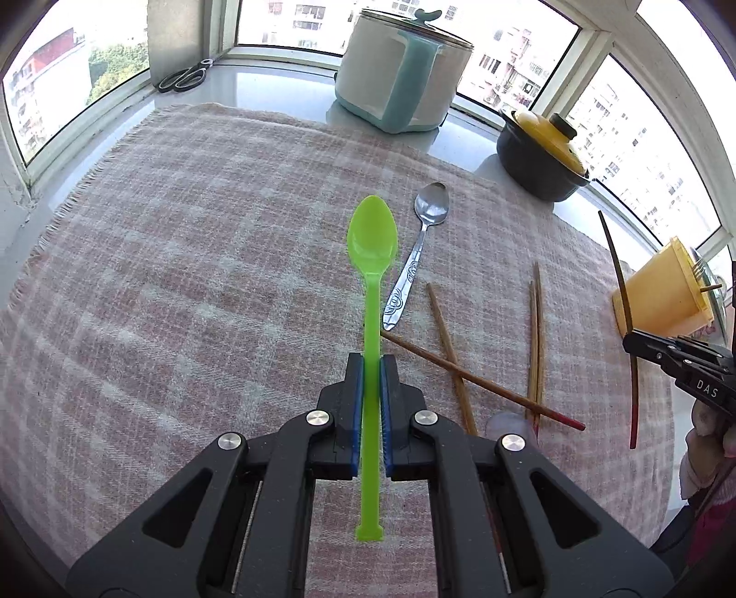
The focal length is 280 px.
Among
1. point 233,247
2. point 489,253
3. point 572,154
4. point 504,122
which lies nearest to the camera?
point 233,247

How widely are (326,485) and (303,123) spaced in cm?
35.2

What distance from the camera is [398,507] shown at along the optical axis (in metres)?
0.14

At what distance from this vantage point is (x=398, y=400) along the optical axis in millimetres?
87

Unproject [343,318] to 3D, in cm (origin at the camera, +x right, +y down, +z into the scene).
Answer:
(-1.7, 1.8, 18.8)

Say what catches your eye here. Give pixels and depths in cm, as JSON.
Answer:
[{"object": "cloth", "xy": [184, 276], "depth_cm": 16.9}, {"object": "green spoon", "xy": [371, 258], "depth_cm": 13.0}]

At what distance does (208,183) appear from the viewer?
0.21 metres

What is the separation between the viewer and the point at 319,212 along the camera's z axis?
0.23m

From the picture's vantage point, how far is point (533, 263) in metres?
0.27

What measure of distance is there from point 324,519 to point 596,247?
19.78 inches

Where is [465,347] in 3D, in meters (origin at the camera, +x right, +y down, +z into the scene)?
(0.072, 0.043, 0.201)

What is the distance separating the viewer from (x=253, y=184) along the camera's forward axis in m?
0.23

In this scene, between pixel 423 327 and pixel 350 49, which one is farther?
pixel 350 49

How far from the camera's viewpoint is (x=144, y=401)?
0.407 ft

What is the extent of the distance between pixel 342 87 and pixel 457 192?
8.41 inches

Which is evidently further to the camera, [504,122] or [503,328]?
[504,122]

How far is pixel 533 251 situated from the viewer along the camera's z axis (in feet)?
0.93

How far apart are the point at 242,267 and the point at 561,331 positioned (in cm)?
29.5
